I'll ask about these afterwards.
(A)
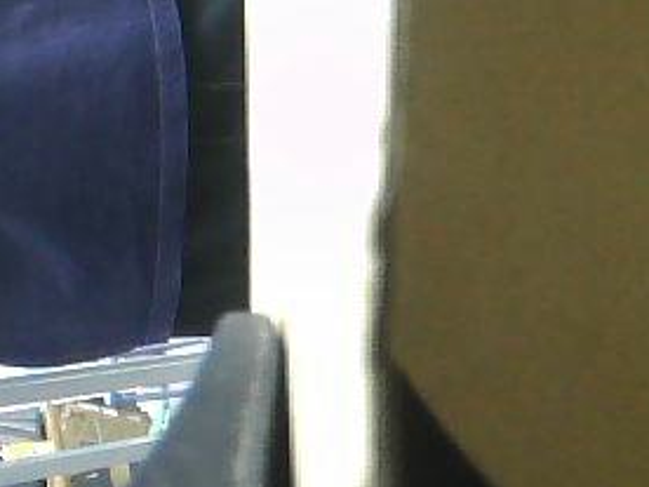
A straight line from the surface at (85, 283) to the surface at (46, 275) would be 2.9 cm long.
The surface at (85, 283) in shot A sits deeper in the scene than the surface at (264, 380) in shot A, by 72.3 cm.
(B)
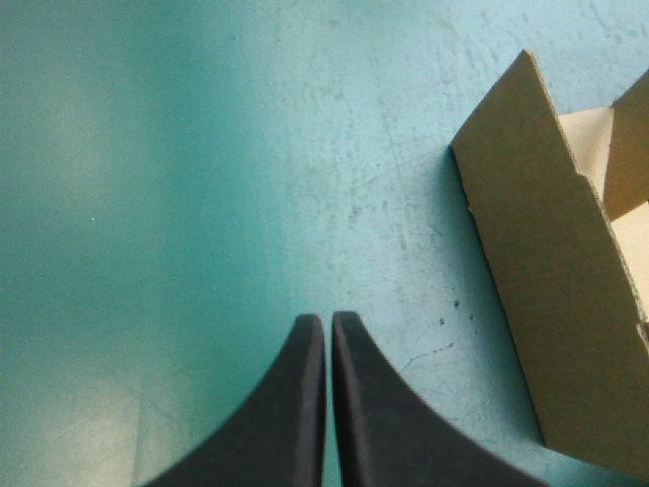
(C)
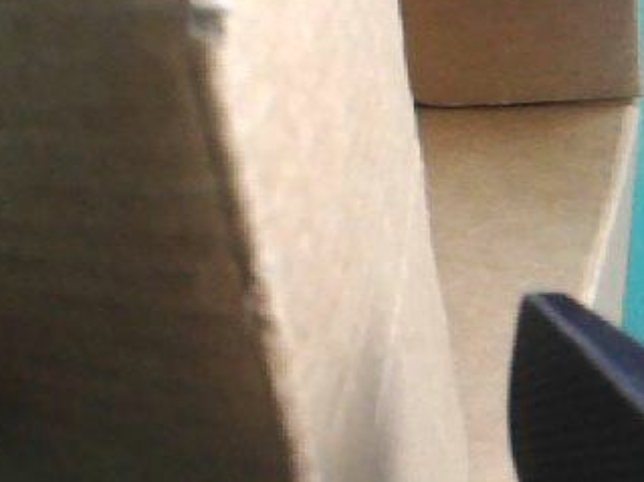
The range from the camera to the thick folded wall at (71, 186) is 9.4 cm.
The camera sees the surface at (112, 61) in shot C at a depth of 8.5 cm.
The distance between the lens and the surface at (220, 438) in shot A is 9.2 cm.
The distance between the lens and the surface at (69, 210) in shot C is 9.6 cm.
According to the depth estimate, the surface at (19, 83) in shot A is 76.8 cm from the camera.
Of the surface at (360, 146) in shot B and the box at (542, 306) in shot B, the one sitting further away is the surface at (360, 146) in shot B.
